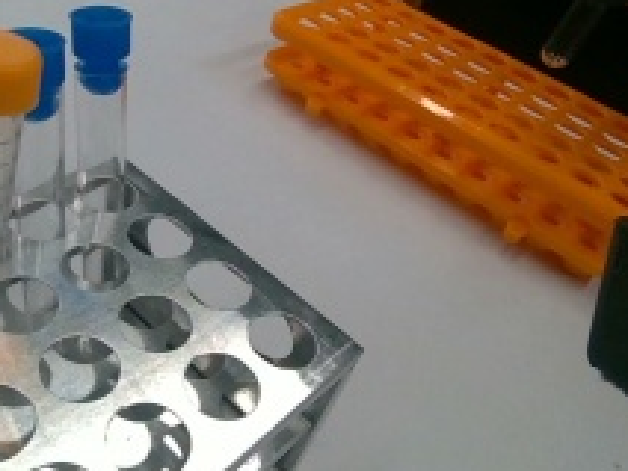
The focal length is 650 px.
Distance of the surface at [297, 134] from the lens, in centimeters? ~39.3 centimeters.
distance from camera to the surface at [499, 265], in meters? ~0.356 meters.
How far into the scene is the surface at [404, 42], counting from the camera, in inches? ~16.8 inches.
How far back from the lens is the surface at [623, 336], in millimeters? ~96 millimeters.
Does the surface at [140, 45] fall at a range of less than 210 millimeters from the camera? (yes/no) No.
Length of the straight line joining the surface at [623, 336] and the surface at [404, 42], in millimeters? ~358 millimeters.
